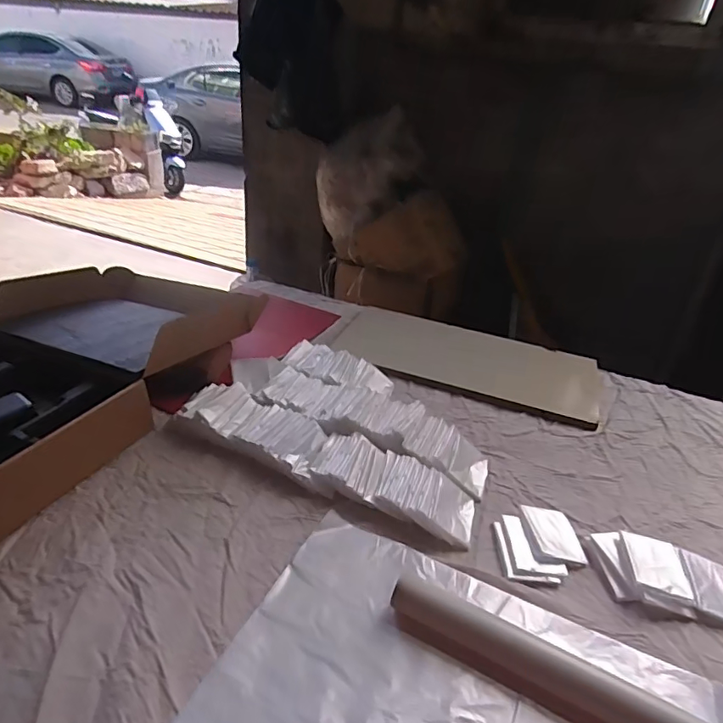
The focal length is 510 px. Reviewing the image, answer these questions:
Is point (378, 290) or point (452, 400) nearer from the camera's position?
point (452, 400)

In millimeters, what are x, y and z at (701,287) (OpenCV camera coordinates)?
(1166, -255, 1764)

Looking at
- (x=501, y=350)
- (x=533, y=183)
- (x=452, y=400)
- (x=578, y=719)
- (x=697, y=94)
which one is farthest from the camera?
(x=533, y=183)

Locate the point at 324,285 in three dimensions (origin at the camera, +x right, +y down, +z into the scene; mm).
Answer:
(-144, -297, 2009)

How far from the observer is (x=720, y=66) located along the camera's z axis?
1615 millimetres

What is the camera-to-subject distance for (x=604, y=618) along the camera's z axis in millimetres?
564

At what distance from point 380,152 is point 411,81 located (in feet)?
0.889

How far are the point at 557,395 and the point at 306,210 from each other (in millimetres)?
1385

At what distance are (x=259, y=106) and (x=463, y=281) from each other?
0.997 metres

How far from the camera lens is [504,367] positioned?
99.2 centimetres

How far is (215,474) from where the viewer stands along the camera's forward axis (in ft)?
2.297

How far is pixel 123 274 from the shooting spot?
1079 mm

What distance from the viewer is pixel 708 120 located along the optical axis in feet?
5.527

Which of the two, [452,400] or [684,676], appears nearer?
[684,676]

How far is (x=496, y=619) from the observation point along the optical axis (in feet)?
1.707

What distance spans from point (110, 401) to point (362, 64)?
1.612 metres

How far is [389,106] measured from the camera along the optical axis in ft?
6.243

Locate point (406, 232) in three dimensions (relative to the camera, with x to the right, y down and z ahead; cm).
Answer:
(15.1, -42.7, 170.9)

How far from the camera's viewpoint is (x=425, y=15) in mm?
1762

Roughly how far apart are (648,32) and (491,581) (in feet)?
6.135

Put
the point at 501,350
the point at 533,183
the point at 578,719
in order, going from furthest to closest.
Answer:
the point at 533,183, the point at 501,350, the point at 578,719

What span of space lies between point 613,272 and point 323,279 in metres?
1.133

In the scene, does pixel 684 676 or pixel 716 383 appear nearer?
pixel 684 676
